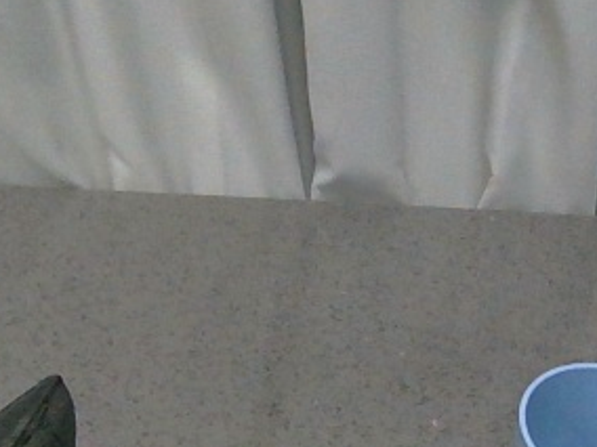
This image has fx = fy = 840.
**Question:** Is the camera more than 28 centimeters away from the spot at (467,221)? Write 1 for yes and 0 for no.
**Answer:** 1

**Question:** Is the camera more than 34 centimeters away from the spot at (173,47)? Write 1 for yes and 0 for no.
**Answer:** 1

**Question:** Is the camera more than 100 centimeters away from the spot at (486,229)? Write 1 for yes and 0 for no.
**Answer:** 0

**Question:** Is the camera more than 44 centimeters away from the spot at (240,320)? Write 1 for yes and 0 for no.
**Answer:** 1

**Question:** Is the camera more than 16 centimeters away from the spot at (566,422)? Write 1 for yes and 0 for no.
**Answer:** 1

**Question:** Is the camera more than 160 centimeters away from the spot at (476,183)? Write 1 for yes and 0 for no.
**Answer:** 0

